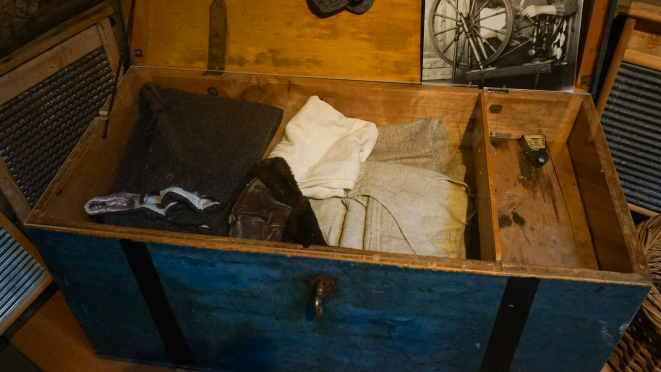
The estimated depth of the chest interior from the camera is 131.5 centimetres.
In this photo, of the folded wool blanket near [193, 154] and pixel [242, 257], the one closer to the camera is pixel [242, 257].
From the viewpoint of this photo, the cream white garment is 131.6 centimetres away.
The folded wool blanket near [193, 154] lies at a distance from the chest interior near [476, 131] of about 62.5 centimetres.
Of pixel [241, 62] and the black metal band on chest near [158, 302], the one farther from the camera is pixel [241, 62].
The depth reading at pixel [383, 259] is 98.4 centimetres.
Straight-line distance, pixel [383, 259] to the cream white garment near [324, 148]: 40.5 centimetres.
